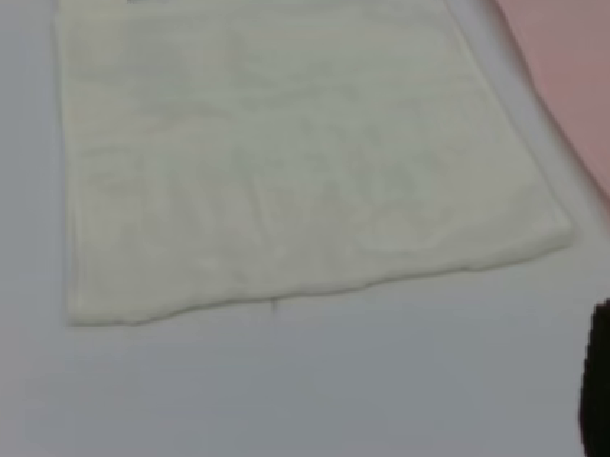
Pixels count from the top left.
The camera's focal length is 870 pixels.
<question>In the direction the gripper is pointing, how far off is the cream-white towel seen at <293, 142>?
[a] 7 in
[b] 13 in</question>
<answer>[b] 13 in</answer>
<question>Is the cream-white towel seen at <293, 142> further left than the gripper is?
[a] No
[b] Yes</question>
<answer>[a] No</answer>
